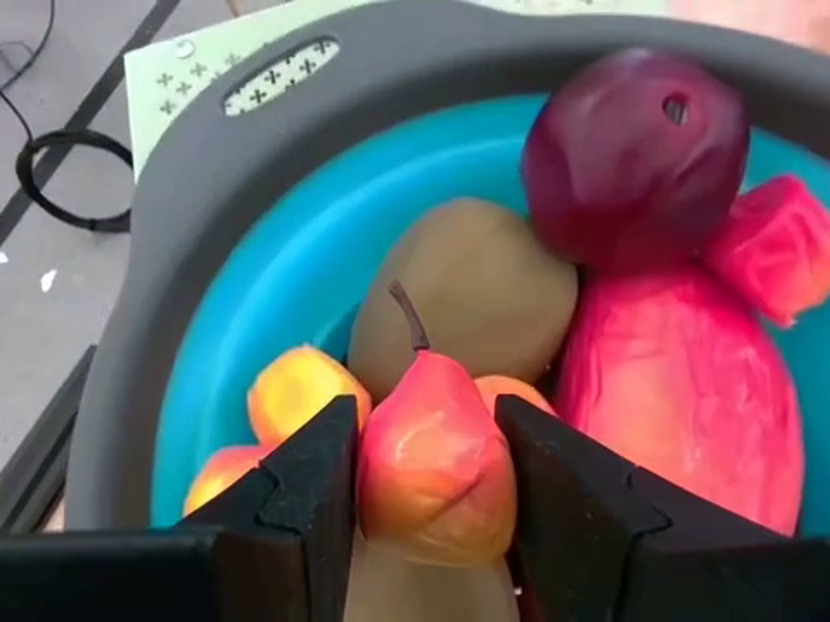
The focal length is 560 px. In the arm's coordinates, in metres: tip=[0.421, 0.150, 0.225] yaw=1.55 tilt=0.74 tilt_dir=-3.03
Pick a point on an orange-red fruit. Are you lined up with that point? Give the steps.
Orange-red fruit: pixel (785, 253)
Going straight down, the gripper lands at: (424, 414)
Error right in the image ~ 0.077 m
Error up in the image ~ 0.033 m
Image right, in the arm's axes = (cos(yaw), sin(yaw)) = (cos(1.55), sin(1.55)) = (0.021, 1.000)
Image up, in the arm's axes = (-sin(yaw), cos(yaw)) = (-1.000, 0.021)
Move = error right * image right + error up * image up = 0.077 * (0.021, 1.000) + 0.033 * (-1.000, 0.021) = (-0.031, 0.078) m
Target = tip + move = (0.421, 0.150) + (-0.031, 0.078) = (0.390, 0.228) m
Length of the move = sqrt((-0.031)**2 + 0.078**2) = 0.084 m
Lined up (within 0.02 m)? 0.084 >= 0.02, so no
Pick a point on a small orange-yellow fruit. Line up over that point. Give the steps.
Small orange-yellow fruit: pixel (305, 379)
Going straight down, the gripper lands at: (424, 414)
Error right in the image ~ -0.029 m
Error up in the image ~ 0.013 m
Image right, in the arm's axes = (cos(yaw), sin(yaw)) = (cos(1.55), sin(1.55)) = (0.021, 1.000)
Image up, in the arm's axes = (-sin(yaw), cos(yaw)) = (-1.000, 0.021)
Move = error right * image right + error up * image up = -0.029 * (0.021, 1.000) + 0.013 * (-1.000, 0.021) = (-0.014, -0.029) m
Target = tip + move = (0.421, 0.150) + (-0.014, -0.029) = (0.407, 0.121) m
Length of the move = sqrt((-0.014)**2 + (-0.029)**2) = 0.032 m
Lined up to begin with (within 0.02 m)? 0.032 >= 0.02, so no
